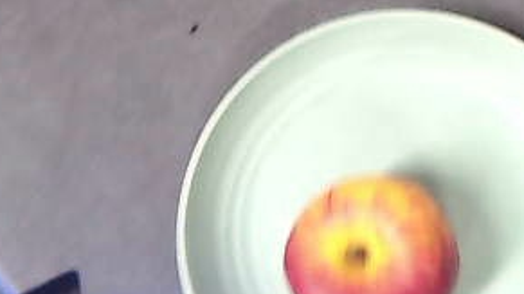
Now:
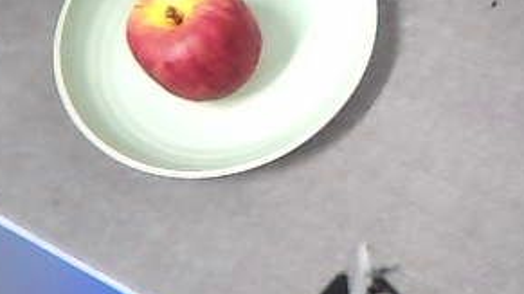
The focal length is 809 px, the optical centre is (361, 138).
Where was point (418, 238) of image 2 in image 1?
out of view
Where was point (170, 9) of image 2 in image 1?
[353, 248]
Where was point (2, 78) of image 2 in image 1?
[107, 174]
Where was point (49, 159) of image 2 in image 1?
out of view
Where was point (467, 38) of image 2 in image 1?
out of view
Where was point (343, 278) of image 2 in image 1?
on the gripper
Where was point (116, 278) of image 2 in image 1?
out of view
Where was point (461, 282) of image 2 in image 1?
out of view
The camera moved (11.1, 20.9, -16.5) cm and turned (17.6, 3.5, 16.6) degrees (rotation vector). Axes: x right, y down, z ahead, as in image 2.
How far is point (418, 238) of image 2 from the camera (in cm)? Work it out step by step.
Match in image 1: out of view, so can't triangulate
Depth by eye ≈ 45.1 cm
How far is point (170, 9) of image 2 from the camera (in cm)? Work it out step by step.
Match in image 1: (353, 248)
Lens distortion: small
Corrected for the turn = (353, 248) rotated by (-17.6, -3.5, -16.6) degrees = (374, 523)
Shift in y = 523 - 9 = 514 px
Pixels from centre = 523 - 138 = 385 px
Depth = (focal length × move down - pixels from centre × move ahead) / shift = (809 × 20.9 - 385 × (-16.5)) / 514 = (16908.1 - (-6352.5)) / 514 = 23260.6 / 514 = 45.3 cm
